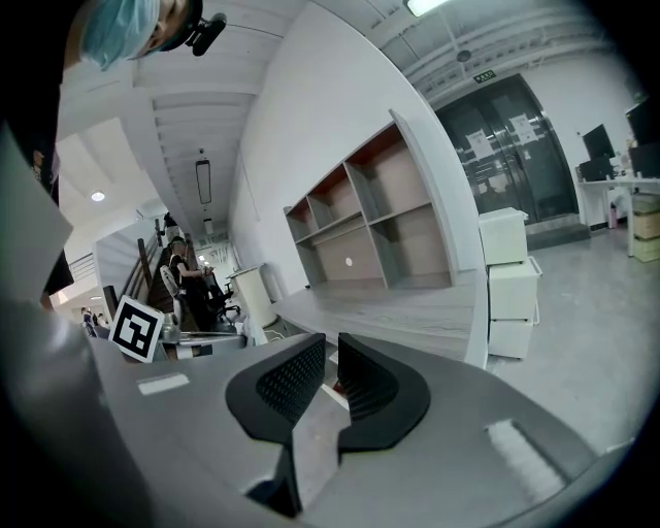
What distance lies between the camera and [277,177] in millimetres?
1213

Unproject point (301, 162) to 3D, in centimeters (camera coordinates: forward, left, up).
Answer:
(93.5, 19.8, 64.2)

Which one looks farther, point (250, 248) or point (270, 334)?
point (250, 248)

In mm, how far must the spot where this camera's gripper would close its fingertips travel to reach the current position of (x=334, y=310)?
484

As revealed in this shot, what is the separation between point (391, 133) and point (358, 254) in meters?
0.568

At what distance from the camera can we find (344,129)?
631 millimetres

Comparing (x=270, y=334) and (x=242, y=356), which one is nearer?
(x=242, y=356)

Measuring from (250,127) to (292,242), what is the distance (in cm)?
154.0

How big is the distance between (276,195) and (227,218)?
11.399ft

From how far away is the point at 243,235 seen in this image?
8.911ft

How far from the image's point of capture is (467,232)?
16.57 inches

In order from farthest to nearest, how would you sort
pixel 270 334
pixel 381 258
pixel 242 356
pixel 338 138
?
pixel 270 334
pixel 338 138
pixel 381 258
pixel 242 356

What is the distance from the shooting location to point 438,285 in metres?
0.444

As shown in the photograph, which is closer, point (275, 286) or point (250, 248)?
point (275, 286)

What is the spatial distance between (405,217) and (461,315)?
41.8 centimetres

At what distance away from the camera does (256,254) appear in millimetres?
2393

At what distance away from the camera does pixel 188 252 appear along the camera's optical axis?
2970 millimetres

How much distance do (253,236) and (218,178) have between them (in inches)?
55.11

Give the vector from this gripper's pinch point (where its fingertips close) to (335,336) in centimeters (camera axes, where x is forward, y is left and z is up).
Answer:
(28.2, -1.9, -15.6)

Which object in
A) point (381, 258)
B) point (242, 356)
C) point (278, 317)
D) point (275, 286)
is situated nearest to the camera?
point (242, 356)

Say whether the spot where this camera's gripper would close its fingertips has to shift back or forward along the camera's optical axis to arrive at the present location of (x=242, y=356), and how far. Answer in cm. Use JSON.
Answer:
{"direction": "back", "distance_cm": 3.8}

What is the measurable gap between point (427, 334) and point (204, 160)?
2.579 metres

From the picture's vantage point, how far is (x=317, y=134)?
0.763 metres

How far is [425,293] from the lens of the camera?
43.5cm

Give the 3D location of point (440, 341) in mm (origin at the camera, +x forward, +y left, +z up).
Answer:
(234, -204, -156)

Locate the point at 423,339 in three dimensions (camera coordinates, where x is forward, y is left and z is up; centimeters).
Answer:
(26.0, -18.2, -16.1)

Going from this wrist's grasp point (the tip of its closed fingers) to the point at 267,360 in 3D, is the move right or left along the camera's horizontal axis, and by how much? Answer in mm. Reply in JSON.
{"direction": "left", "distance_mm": 25}
